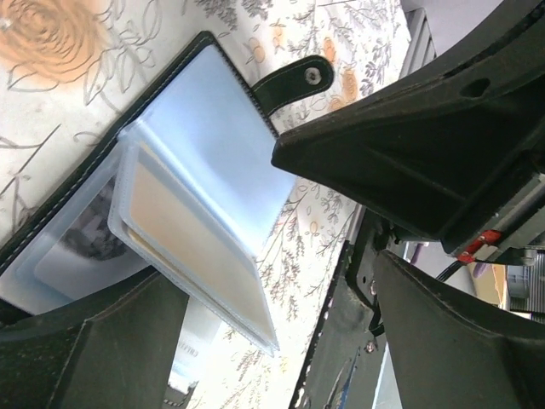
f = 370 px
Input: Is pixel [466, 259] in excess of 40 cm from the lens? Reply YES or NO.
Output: NO
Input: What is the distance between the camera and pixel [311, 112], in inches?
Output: 10.6 in
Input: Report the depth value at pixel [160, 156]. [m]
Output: 0.159 m
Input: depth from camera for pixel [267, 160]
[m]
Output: 0.215 m
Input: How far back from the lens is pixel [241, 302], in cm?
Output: 14.9 cm
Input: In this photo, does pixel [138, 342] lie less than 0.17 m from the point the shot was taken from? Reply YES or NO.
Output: YES
